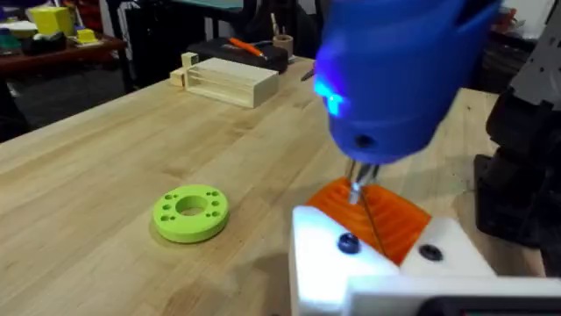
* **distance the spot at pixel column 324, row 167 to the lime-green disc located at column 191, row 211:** 21.9 centimetres
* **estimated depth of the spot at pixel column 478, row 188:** 46.4 centimetres
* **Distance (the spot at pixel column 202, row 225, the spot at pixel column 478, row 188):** 39.2 centimetres
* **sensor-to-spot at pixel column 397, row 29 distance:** 7.5 centimetres
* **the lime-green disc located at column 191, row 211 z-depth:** 40.1 centimetres
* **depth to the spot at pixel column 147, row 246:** 35.7 centimetres
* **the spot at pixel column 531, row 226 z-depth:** 40.4 centimetres
